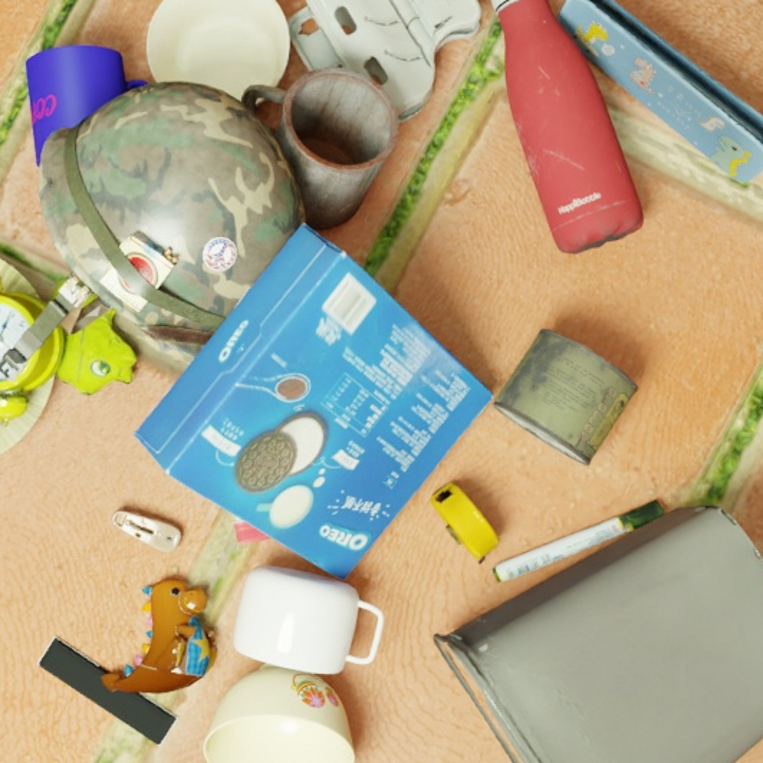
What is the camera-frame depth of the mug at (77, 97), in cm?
108.3
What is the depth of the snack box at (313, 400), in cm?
99.1
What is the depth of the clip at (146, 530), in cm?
108.9
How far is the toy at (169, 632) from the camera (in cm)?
108.0
